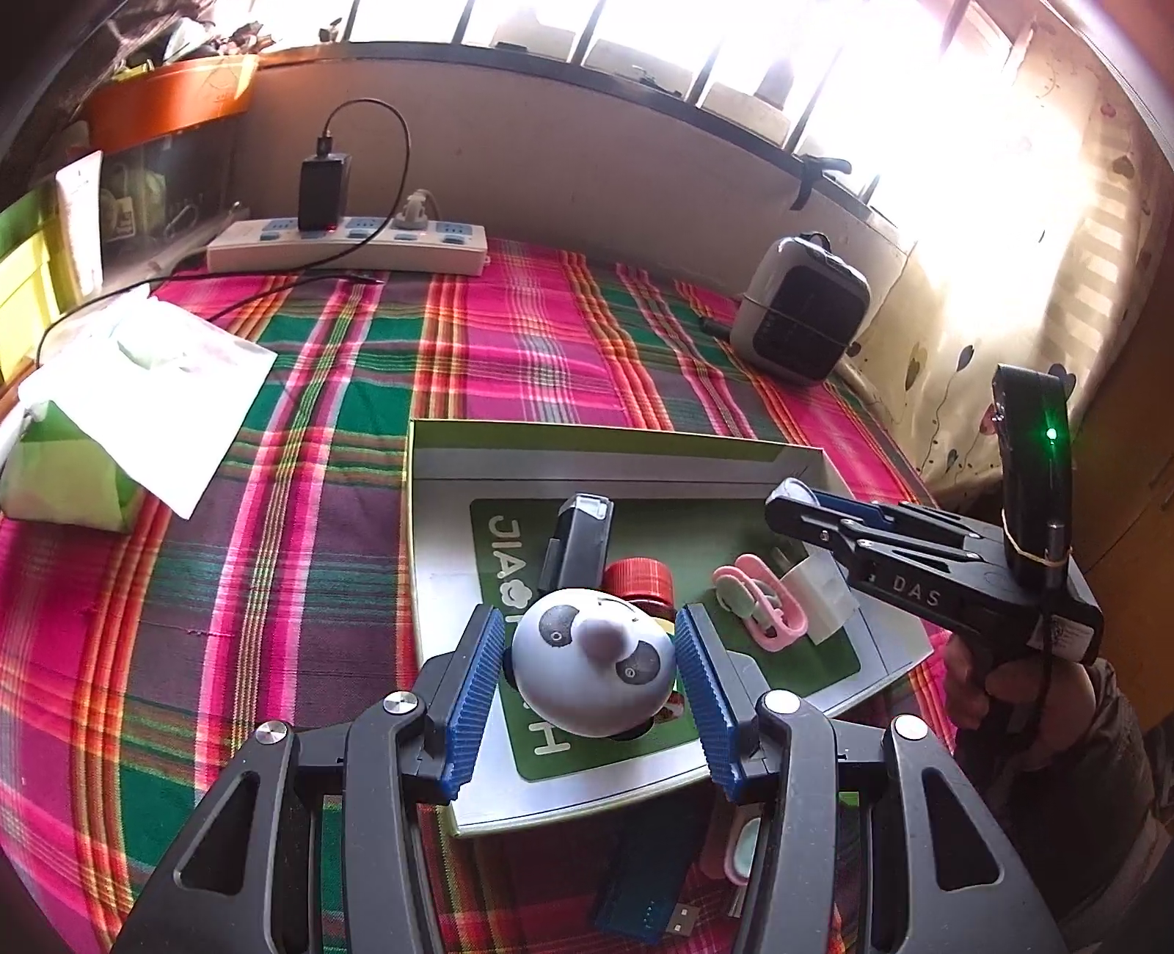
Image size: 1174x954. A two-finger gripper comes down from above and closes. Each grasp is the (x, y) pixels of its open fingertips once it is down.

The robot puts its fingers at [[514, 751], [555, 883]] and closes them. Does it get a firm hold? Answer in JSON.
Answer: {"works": true}

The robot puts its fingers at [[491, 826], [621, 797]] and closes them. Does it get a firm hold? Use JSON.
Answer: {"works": false, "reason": "too_narrow"}

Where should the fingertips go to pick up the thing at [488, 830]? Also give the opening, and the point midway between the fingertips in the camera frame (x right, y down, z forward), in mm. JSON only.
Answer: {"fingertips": [[553, 776], [568, 850]], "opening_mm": 26, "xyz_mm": [-8, 99, 118]}

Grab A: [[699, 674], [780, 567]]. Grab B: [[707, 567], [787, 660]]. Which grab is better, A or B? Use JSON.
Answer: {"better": "B", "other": "blocked"}

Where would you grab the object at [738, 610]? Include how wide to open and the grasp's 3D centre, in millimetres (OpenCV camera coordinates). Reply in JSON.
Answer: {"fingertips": [[726, 550], [780, 669]], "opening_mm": 67, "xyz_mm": [81, 52, 203]}

